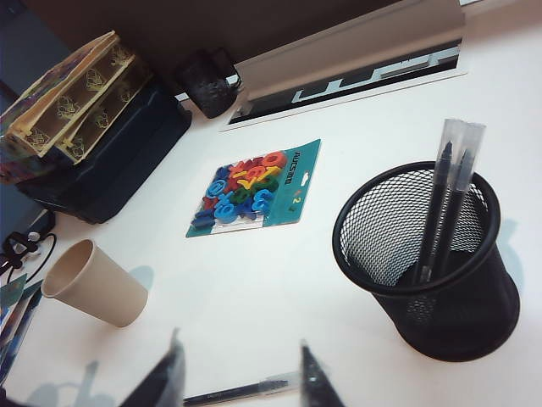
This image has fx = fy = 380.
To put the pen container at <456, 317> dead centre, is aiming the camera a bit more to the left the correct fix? No
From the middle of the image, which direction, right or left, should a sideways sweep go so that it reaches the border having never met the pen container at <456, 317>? Left
